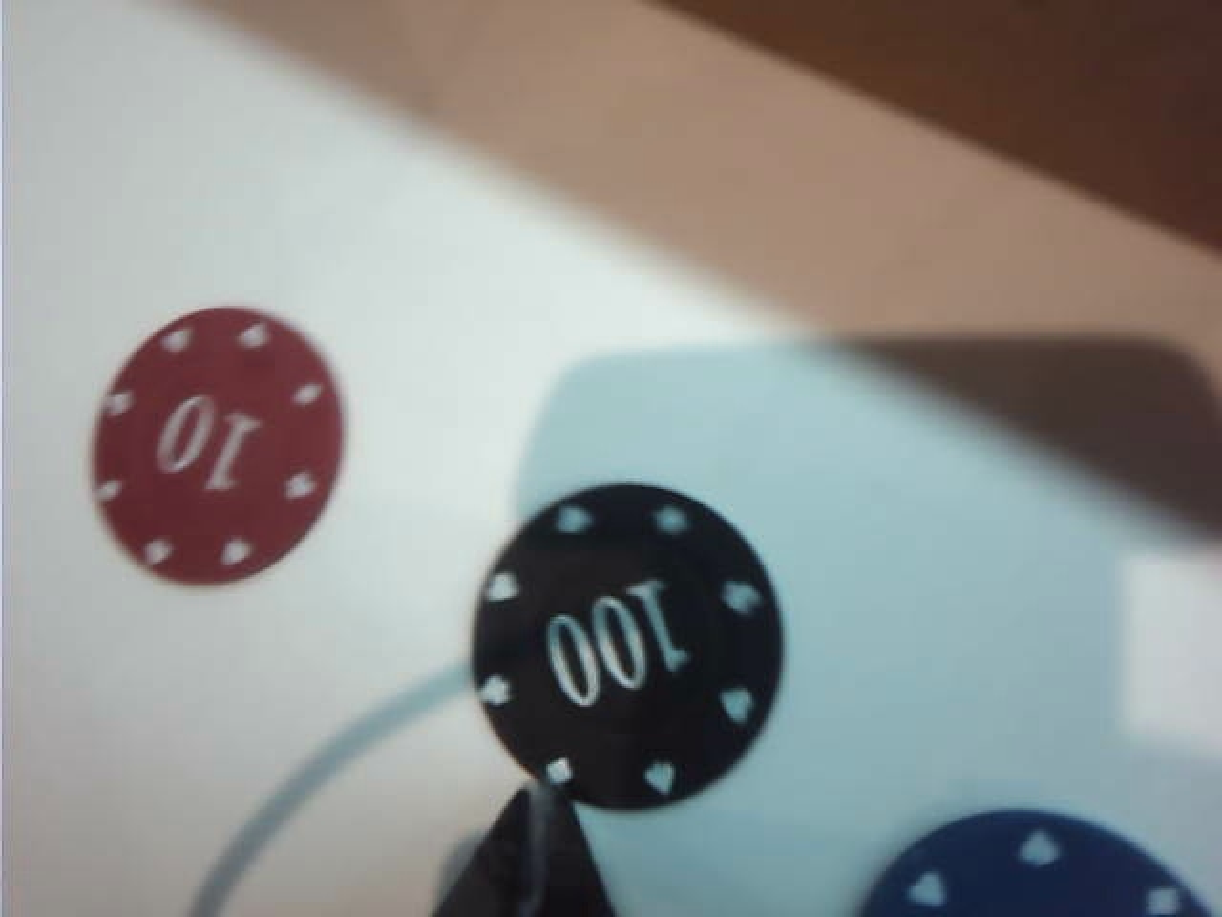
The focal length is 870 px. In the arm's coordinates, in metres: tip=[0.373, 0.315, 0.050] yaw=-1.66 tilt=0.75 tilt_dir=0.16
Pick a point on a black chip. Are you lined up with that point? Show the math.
Black chip: pixel (631, 621)
Going straight down, the gripper lands at: (567, 776)
Error right in the image ≈ 0.007 m
Error up in the image ≈ 0.019 m
Image right, in the arm's axes = (cos(yaw), sin(yaw)) = (cos(-1.66), sin(-1.66)) = (-0.089, -0.996)
Image up, in the arm's axes = (-sin(yaw), cos(yaw)) = (0.996, -0.089)
Move = error right * image right + error up * image up = 0.007 * (-0.089, -0.996) + 0.019 * (0.996, -0.089) = (0.018, -0.009) m
New position = tip + move = (0.373, 0.315) + (0.018, -0.009) = (0.391, 0.306) m
Length of the move = sqrt(0.018^2 + (-0.009)^2) = 0.02012 m
Lined up (within 0.02 m)? 0.02012 >= 0.02, so no
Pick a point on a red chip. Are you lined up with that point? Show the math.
Red chip: pixel (218, 438)
Going straight down, the gripper lands at: (567, 776)
Error right in the image ≈ -0.052 m
Error up in the image ≈ 0.043 m
Image right, in the arm's axes = (cos(yaw), sin(yaw)) = (cos(-1.66), sin(-1.66)) = (-0.089, -0.996)
Image up, in the arm's axes = (-sin(yaw), cos(yaw)) = (0.996, -0.089)
Move = error right * image right + error up * image up = -0.052 * (-0.089, -0.996) + 0.043 * (0.996, -0.089) = (0.047, 0.048) m
New position = tip + move = (0.373, 0.315) + (0.047, 0.048) = (0.420, 0.363) m
Length of the move = sqrt(0.047^2 + 0.048^2) = 0.067 m
Lined up (within 0.02 m)? 0.067 >= 0.02, so no
